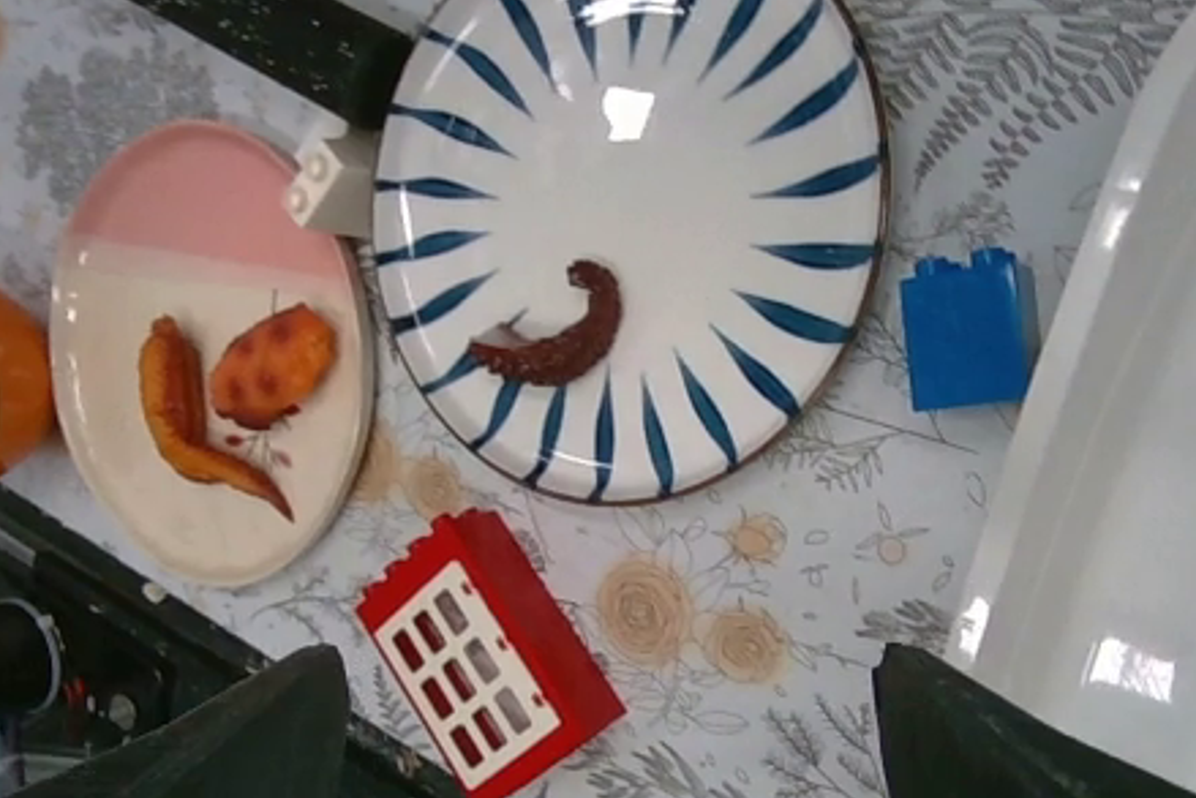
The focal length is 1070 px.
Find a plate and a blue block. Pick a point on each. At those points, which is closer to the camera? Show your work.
Plate: pixel (638, 96), depth ≈ 36.5 cm
Blue block: pixel (965, 311), depth ≈ 29.5 cm
Depths: 29.5 < 36.5
Answer: blue block
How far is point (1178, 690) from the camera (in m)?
0.308
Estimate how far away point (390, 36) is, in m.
0.392
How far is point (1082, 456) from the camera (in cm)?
27.3
